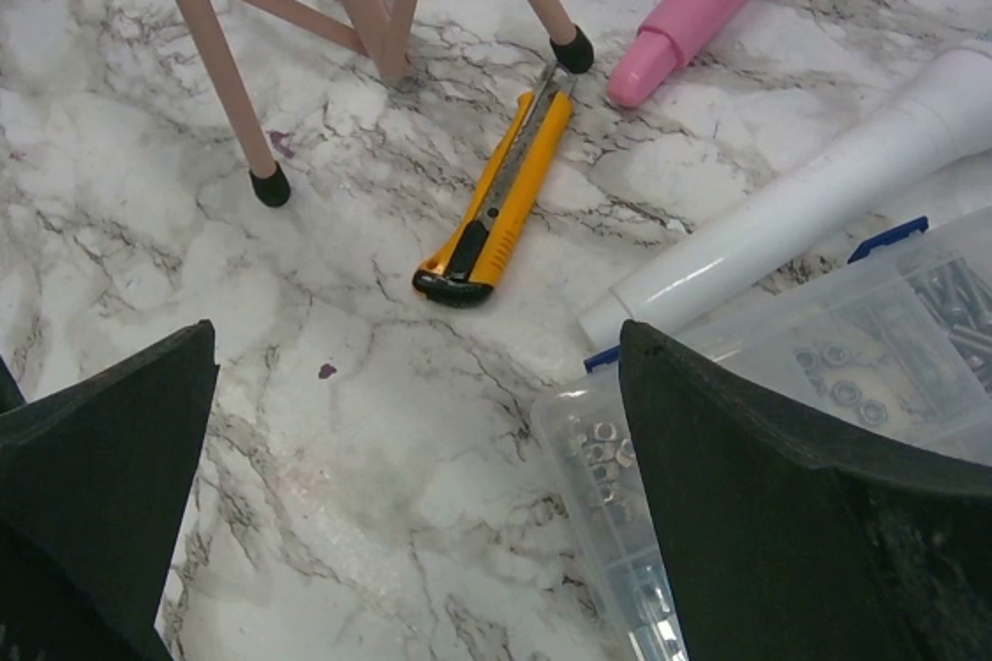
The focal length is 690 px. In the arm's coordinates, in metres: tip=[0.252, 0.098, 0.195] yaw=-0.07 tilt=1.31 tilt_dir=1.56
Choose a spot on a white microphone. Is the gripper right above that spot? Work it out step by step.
White microphone: pixel (938, 120)
Going straight down, the gripper lands at: (526, 461)
Gap right in the image: about 0.186 m
Gap up in the image: about 0.121 m
Image right, in the arm's axes = (cos(yaw), sin(yaw)) = (cos(-0.07), sin(-0.07)) = (0.998, -0.070)
Image up, in the arm's axes = (-sin(yaw), cos(yaw)) = (0.070, 0.998)
Move = gap right * image right + gap up * image up = 0.186 * (0.998, -0.070) + 0.121 * (0.070, 0.998) = (0.194, 0.108) m
New position = tip + move = (0.252, 0.098) + (0.194, 0.108) = (0.446, 0.206) m
Distance to move = sqrt(0.194^2 + 0.108^2) = 0.222 m
Lined up (within 0.02 m)? 0.222 >= 0.02, so no
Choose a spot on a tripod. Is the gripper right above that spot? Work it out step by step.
Tripod: pixel (377, 25)
Going straight down, the gripper lands at: (526, 461)
Gap right in the image: about -0.055 m
Gap up in the image: about 0.209 m
Image right, in the arm's axes = (cos(yaw), sin(yaw)) = (cos(-0.07), sin(-0.07)) = (0.998, -0.070)
Image up, in the arm's axes = (-sin(yaw), cos(yaw)) = (0.070, 0.998)
Move = gap right * image right + gap up * image up = -0.055 * (0.998, -0.070) + 0.209 * (0.070, 0.998) = (-0.040, 0.212) m
New position = tip + move = (0.252, 0.098) + (-0.040, 0.212) = (0.212, 0.310) m
Distance to move = sqrt((-0.040)^2 + 0.212^2) = 0.216 m
Lined up (within 0.02 m)? 0.216 >= 0.02, so no
